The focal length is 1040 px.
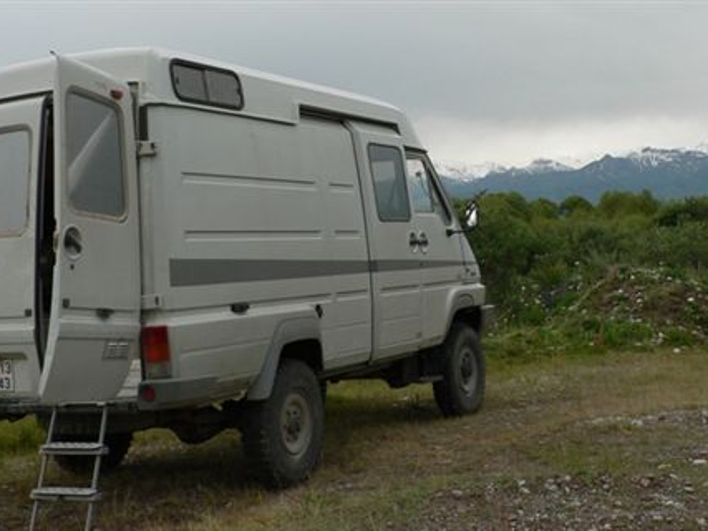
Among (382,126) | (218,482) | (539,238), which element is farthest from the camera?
(539,238)

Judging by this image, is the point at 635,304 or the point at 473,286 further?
the point at 635,304

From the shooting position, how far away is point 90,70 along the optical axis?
21.2 ft

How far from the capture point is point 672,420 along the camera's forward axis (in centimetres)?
926

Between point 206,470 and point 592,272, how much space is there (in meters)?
14.0

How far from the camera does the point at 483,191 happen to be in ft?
66.9

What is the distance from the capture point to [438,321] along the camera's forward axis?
993 centimetres

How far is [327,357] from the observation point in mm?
8036

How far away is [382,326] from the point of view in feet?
29.0

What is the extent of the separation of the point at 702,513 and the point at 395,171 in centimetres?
454

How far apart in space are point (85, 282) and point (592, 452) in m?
3.96

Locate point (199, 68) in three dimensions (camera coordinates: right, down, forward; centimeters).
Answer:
(-105, -134, 717)

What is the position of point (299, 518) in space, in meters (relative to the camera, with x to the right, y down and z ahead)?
(-0.33, 1.51, 6.27)

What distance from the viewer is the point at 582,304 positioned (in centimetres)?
1899

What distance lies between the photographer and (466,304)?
10534 mm

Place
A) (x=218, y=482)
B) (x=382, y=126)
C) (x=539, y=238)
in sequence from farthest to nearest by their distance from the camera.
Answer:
(x=539, y=238) → (x=382, y=126) → (x=218, y=482)

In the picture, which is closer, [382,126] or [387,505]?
[387,505]

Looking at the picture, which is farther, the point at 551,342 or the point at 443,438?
the point at 551,342

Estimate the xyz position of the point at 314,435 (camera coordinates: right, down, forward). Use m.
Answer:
(-0.30, 1.28, 7.86)

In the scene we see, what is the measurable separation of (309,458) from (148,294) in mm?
1984

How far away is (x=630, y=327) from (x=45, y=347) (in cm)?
1255

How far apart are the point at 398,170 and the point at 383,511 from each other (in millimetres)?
3983

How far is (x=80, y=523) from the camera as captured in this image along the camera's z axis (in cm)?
699
